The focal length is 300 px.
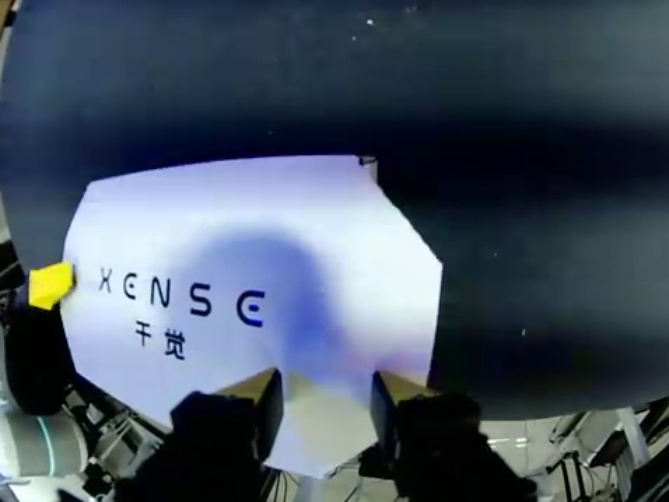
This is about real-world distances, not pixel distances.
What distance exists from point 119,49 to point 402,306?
0.926 feet

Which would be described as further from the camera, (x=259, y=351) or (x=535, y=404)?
(x=535, y=404)

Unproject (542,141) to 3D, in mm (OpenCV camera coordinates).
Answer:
(112, -59, 121)

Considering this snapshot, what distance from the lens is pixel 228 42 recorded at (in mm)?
138

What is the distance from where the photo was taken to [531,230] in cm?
13.9

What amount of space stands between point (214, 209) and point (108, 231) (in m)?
0.09

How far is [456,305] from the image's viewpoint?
166 millimetres

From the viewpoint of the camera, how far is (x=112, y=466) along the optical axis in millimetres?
2288

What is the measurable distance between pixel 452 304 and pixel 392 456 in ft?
0.37

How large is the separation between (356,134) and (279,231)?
0.220 ft

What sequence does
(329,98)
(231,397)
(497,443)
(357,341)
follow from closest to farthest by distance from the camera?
(231,397) < (357,341) < (329,98) < (497,443)

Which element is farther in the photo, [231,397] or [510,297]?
[510,297]

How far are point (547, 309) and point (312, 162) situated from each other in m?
0.17

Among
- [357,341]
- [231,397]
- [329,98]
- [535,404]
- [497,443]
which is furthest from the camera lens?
[497,443]

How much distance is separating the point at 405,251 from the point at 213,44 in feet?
0.55

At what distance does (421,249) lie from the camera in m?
0.11

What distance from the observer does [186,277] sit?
0.418 ft

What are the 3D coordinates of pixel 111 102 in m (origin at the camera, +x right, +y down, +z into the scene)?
(-0.185, -0.127, 0.169)

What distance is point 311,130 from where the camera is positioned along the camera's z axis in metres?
0.15

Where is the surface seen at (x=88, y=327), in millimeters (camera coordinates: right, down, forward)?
(-172, 53, 147)

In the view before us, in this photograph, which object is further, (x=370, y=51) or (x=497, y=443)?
(x=497, y=443)

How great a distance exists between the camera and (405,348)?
0.370 feet

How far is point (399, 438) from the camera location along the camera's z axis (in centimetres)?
7.2
